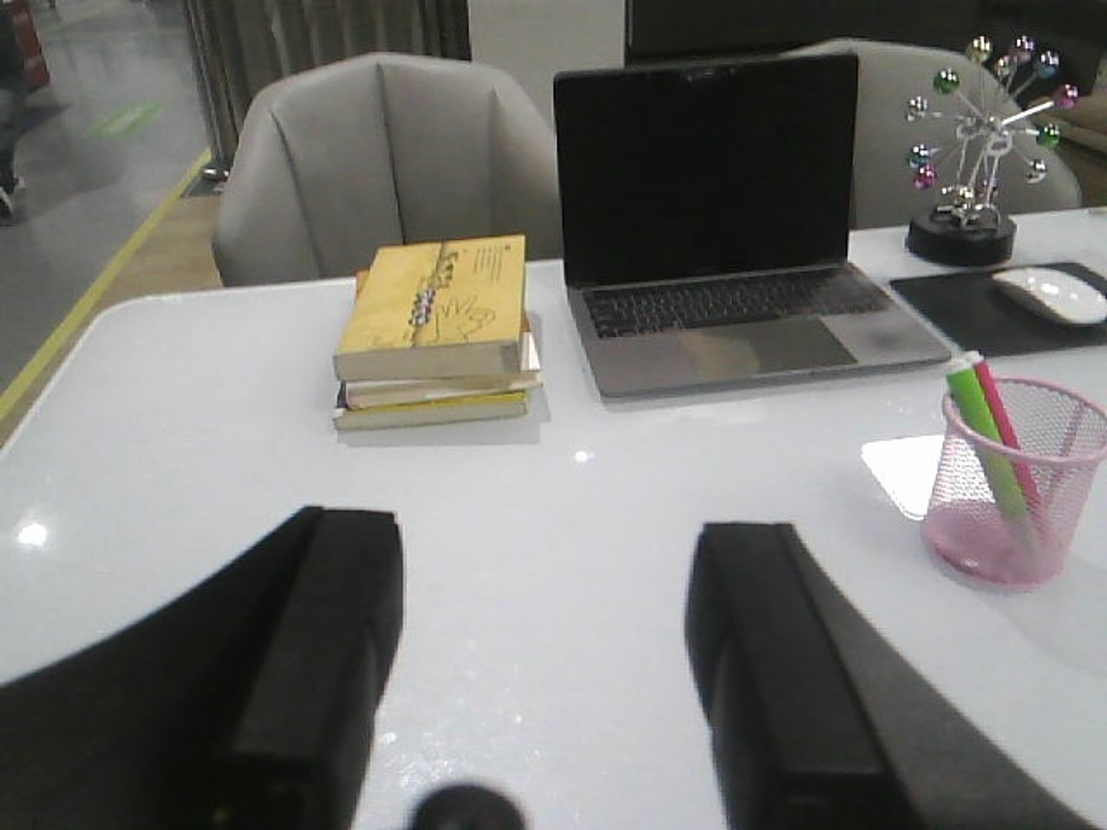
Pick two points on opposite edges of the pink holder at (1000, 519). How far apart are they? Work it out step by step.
True size ~ 12.2 cm
Opposite edges: (998, 582), (1032, 381)
Size in pixels = sqrt((1032 - 998)**2 + (582 - 381)**2) = 204 px
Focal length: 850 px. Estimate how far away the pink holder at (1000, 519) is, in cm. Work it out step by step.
Depth = focal length * true size / size in pixels = 850 * 12.2 / 204 = 50.8 cm
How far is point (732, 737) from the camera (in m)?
0.089
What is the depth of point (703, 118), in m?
0.822
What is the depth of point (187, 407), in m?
0.715
